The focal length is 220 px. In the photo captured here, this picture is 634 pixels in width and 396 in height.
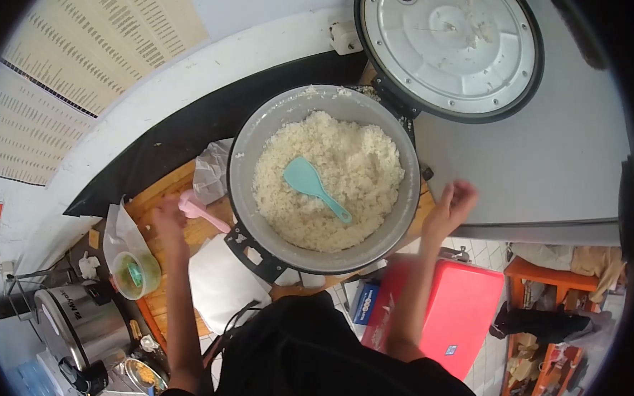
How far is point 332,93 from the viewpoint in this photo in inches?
16.14

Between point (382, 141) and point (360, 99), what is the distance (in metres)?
0.099

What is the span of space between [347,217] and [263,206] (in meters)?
0.199

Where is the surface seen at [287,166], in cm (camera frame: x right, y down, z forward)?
(-6.9, -7.4, 51.7)

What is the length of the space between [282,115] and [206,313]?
0.674m

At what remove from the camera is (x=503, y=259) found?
153.1 cm

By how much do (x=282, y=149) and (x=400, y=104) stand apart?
288mm

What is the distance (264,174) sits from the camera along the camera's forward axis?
1.660ft

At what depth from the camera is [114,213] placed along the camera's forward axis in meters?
0.553

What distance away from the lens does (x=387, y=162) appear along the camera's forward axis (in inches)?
17.18

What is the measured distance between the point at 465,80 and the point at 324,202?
1.337ft

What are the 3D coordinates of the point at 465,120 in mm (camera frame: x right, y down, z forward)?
(309, -163, 360)

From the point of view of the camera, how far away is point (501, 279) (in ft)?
1.511

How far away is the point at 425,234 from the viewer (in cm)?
35.3

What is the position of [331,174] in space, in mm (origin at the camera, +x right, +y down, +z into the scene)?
(34, -54, 513)

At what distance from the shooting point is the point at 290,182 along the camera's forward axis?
514 mm

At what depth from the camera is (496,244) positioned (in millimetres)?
1627
